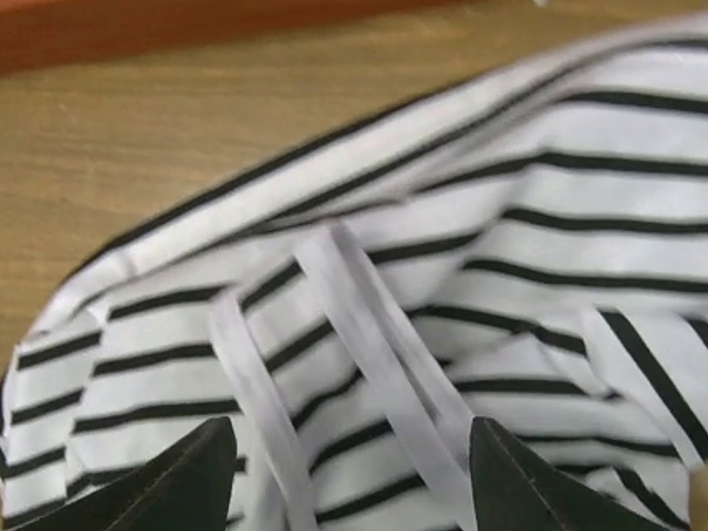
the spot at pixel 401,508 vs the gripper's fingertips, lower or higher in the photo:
Lower
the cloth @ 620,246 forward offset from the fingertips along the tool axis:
7.0 cm
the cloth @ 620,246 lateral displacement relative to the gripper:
Right by 8.1 cm
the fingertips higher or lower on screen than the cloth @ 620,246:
Lower
